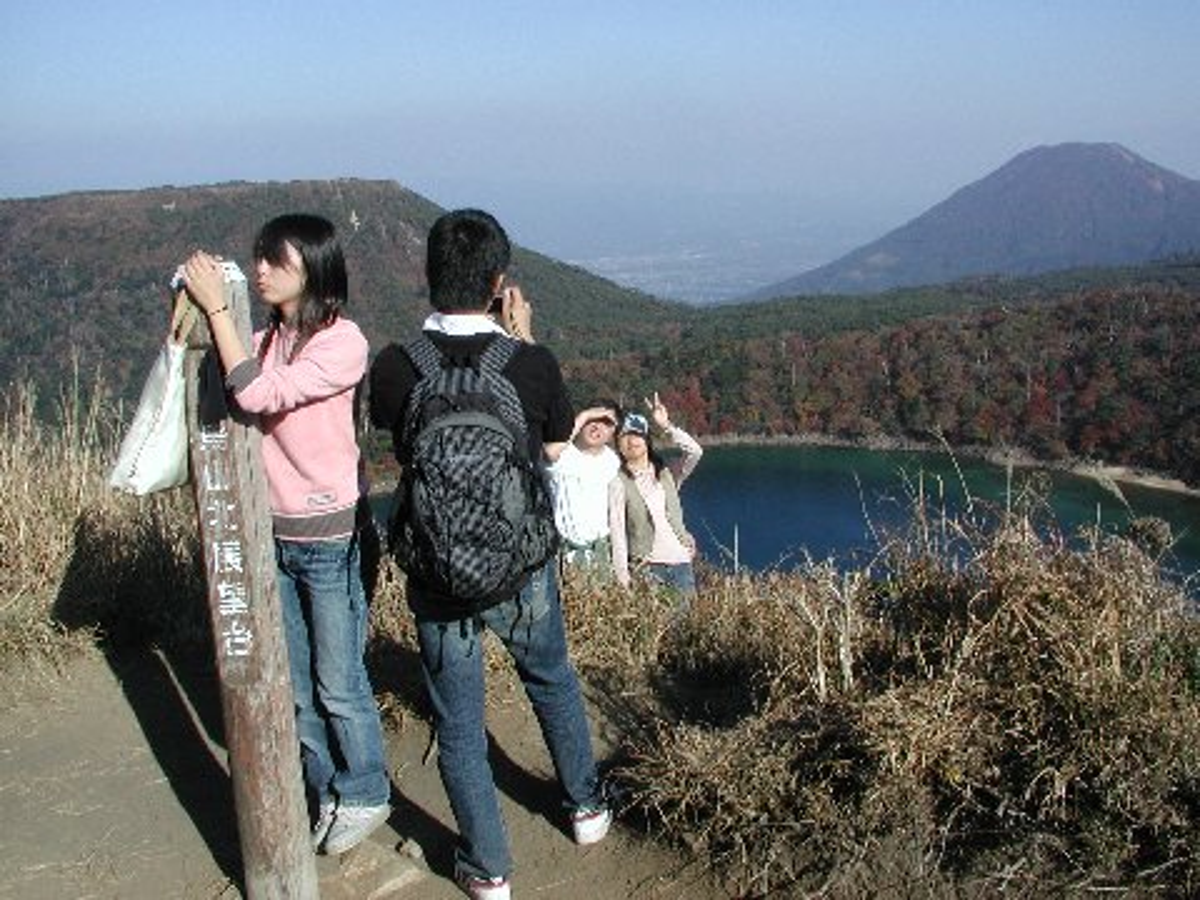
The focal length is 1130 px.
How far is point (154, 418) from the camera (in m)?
2.303
